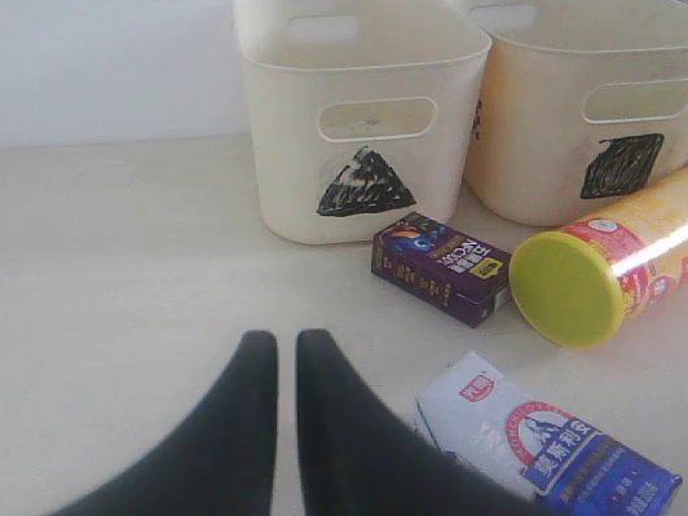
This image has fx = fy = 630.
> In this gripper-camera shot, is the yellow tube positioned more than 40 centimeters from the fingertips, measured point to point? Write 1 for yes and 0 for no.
0
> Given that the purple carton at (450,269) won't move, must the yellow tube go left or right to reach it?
left
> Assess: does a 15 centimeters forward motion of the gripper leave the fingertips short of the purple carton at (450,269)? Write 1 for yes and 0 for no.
1
